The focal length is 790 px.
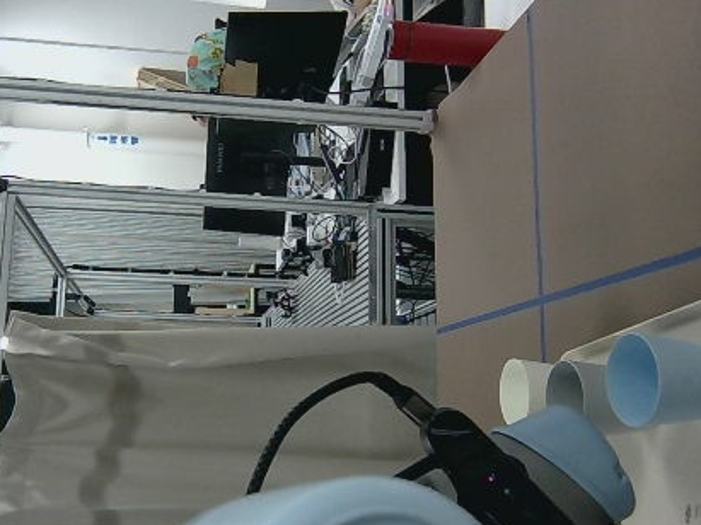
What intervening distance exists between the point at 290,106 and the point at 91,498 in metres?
1.024

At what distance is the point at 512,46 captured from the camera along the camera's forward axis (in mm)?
1140

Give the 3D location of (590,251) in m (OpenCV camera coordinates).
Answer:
(0.267, -0.012, 0.905)

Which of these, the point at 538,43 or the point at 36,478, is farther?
the point at 36,478

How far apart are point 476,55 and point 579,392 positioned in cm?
73.0

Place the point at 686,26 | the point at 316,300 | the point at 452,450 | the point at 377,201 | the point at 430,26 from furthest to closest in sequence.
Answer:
the point at 316,300, the point at 377,201, the point at 430,26, the point at 686,26, the point at 452,450

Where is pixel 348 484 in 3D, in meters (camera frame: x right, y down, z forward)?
(-0.001, 0.079, 0.281)

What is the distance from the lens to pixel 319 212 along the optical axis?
2.069 m

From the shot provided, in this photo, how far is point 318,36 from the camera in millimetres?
2177

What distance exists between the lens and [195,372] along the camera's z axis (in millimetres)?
1849

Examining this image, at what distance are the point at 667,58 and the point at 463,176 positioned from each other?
1.772ft

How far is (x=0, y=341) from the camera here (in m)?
1.813

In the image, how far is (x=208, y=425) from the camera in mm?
1836

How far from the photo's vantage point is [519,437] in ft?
1.487

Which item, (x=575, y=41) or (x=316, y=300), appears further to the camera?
(x=316, y=300)

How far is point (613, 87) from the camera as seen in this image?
875 mm

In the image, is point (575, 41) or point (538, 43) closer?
point (575, 41)

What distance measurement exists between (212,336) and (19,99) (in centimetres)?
75.0

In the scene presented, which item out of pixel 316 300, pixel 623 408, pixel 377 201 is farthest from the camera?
pixel 316 300

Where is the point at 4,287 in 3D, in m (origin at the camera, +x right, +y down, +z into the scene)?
(-0.839, 0.060, 1.851)

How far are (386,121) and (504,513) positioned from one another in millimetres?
1121

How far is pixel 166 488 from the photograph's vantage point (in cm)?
179.6

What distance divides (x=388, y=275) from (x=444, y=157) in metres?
0.673
